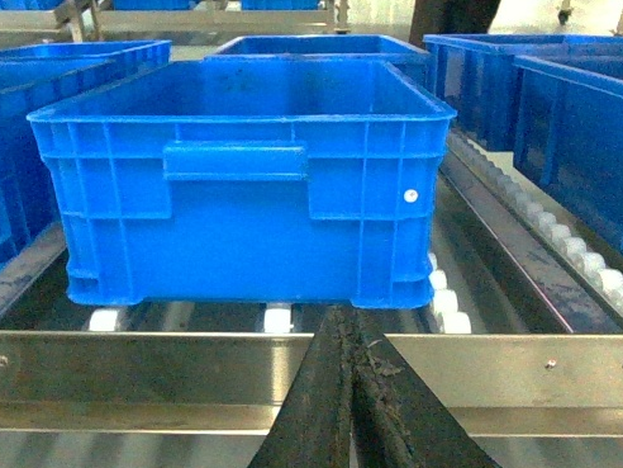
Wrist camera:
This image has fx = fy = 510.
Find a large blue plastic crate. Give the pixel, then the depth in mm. (x=247, y=169), 361 millimeters
